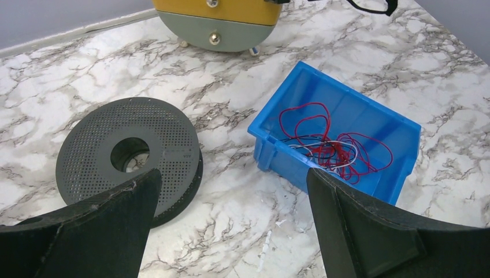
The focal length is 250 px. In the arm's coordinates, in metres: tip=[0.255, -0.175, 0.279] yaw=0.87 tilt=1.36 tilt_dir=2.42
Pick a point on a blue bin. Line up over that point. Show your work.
Blue bin: at (359, 116)
Going straight down, the gripper lands at: (230, 235)
Gap right in the image ~ 0.202 m
Gap up in the image ~ 0.167 m
Image right, in the arm's axes = (cos(yaw), sin(yaw)) = (cos(0.87), sin(0.87)) = (0.645, 0.764)
Image up, in the arm's axes = (-sin(yaw), cos(yaw)) = (-0.764, 0.645)
Move = gap right * image right + gap up * image up = 0.202 * (0.645, 0.764) + 0.167 * (-0.764, 0.645) = (0.003, 0.262) m
New position = tip + move = (0.255, -0.175) + (0.003, 0.262) = (0.258, 0.087) m
Length of the move = sqrt(0.003**2 + 0.262**2) = 0.262 m
Lined up before moving (within 0.02 m)? 0.262 >= 0.02, so no
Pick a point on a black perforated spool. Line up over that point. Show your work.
Black perforated spool: at (137, 125)
Going straight down, the gripper lands at: (230, 235)
Gap right in the image ~ -0.146 m
Gap up in the image ~ 0.148 m
Image right, in the arm's axes = (cos(yaw), sin(yaw)) = (cos(0.87), sin(0.87)) = (0.645, 0.764)
Image up, in the arm's axes = (-sin(yaw), cos(yaw)) = (-0.764, 0.645)
Move = gap right * image right + gap up * image up = -0.146 * (0.645, 0.764) + 0.148 * (-0.764, 0.645) = (-0.207, -0.016) m
New position = tip + move = (0.255, -0.175) + (-0.207, -0.016) = (0.048, -0.191) m
Length of the move = sqrt((-0.207)**2 + (-0.016)**2) = 0.208 m
Lined up before moving (within 0.02 m)? 0.208 >= 0.02, so no
